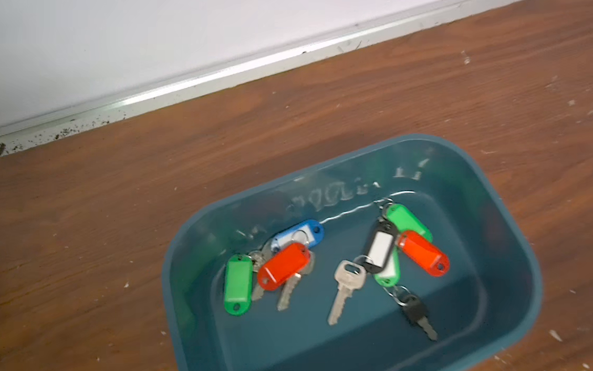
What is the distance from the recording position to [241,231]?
0.984 ft

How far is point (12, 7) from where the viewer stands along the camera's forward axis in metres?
0.336

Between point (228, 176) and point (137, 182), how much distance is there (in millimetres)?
86

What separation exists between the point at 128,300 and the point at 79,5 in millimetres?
242

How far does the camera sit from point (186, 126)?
1.294ft

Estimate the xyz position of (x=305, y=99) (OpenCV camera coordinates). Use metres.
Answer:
(0.013, -0.087, 0.402)

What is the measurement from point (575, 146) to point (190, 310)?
0.404 m

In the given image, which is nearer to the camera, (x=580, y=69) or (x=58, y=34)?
(x=58, y=34)

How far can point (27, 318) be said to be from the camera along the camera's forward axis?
30.9 cm

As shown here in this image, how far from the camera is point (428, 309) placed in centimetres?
27.8

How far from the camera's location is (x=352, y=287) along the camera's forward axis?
288mm

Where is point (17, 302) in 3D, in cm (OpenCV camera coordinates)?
(-22.6, 9.2, 31.7)

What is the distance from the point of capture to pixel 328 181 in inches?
11.64

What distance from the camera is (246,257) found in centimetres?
30.7

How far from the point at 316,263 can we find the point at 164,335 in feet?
0.434

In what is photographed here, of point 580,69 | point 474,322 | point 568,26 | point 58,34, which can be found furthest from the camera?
point 568,26

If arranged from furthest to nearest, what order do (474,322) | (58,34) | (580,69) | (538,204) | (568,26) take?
1. (568,26)
2. (580,69)
3. (58,34)
4. (538,204)
5. (474,322)

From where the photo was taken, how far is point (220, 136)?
0.386 meters

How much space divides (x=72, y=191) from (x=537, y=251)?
0.438 meters

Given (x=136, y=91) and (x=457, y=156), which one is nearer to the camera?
(x=457, y=156)

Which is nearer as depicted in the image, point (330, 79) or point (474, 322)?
point (474, 322)

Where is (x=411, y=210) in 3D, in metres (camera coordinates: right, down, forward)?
(0.109, 0.024, 0.320)

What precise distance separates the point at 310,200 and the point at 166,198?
0.467 feet
